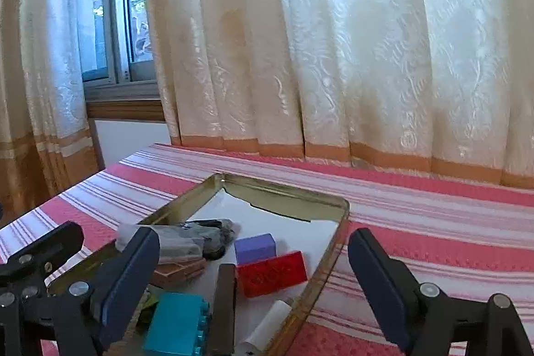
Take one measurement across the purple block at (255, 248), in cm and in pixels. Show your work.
Actual span ≈ 4.1 cm
Edge pixels: (235, 253), (276, 244)
Apparent span = √((276 - 235)² + (253 - 244)²) = 42 px
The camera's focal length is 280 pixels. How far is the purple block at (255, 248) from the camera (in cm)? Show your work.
Depth = focal length × actual span / apparent span = 280 × 4.1 / 42 = 27.3 cm
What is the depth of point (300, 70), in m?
0.46
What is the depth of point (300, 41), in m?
0.43
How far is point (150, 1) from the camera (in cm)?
53.8
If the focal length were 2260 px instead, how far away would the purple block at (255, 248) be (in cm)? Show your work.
Depth = focal length × actual span / apparent span = 2260 × 4.1 / 42 = 220.6 cm
